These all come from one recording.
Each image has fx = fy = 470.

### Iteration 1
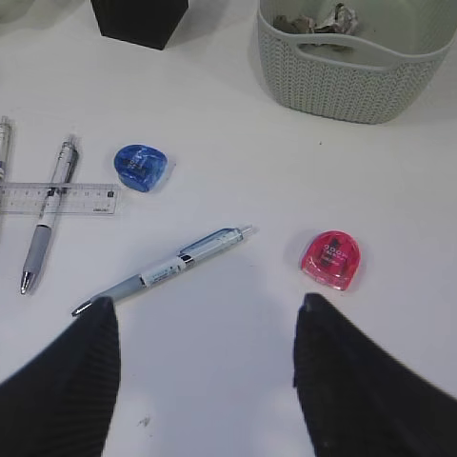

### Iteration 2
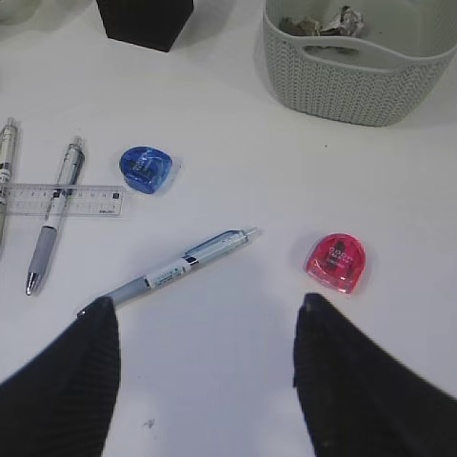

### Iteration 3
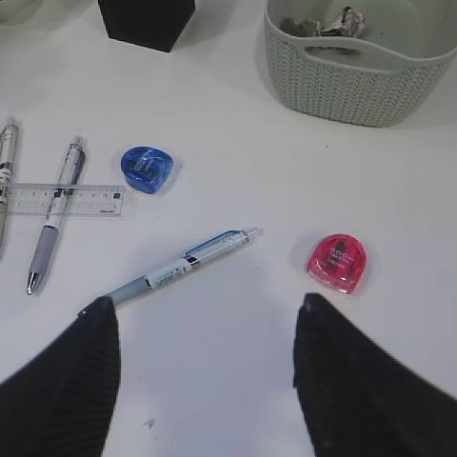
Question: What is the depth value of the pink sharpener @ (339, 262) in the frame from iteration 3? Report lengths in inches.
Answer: 13.3

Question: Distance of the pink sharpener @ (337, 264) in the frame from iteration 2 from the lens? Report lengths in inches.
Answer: 13.3

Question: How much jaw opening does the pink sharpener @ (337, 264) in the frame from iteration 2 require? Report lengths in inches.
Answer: 1.5

